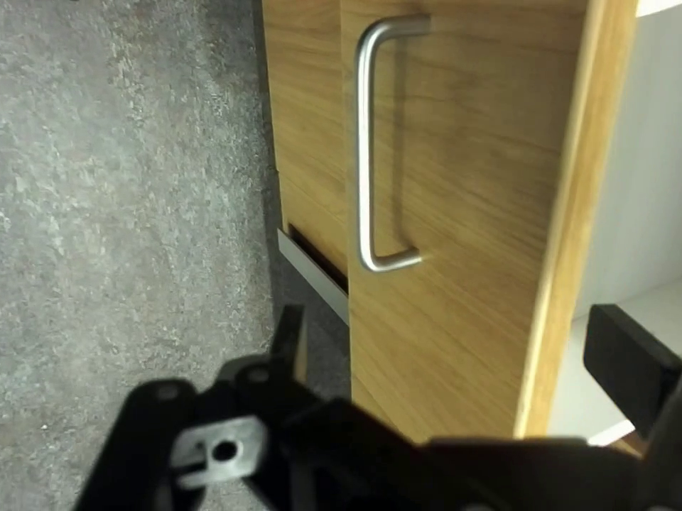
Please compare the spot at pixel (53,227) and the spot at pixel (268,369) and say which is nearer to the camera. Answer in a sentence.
The spot at pixel (268,369) is nearer the lens.
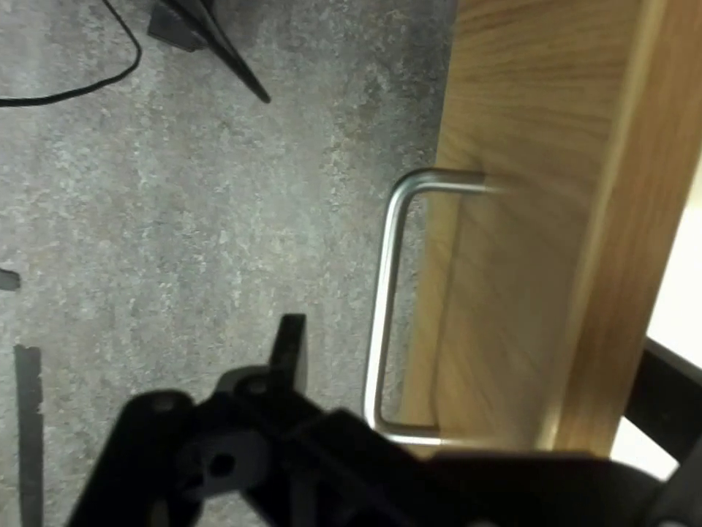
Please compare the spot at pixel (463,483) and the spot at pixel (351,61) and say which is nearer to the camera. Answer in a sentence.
The spot at pixel (463,483) is nearer the lens.
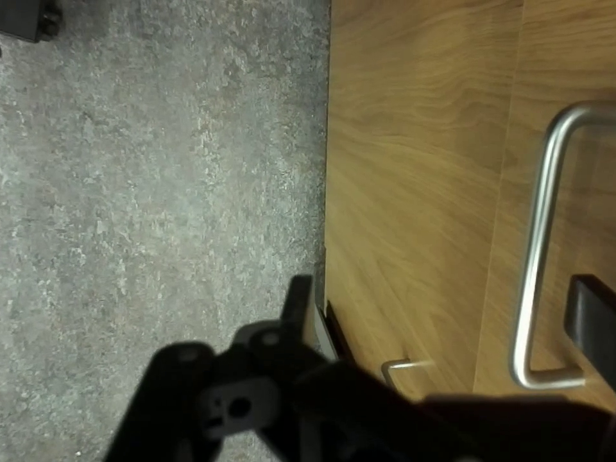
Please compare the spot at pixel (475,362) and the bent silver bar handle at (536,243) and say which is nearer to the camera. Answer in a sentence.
The bent silver bar handle at (536,243) is nearer the lens.
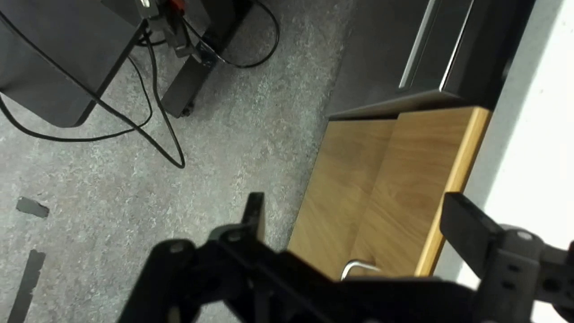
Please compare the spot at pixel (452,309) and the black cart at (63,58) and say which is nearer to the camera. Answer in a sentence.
The spot at pixel (452,309) is nearer the lens.
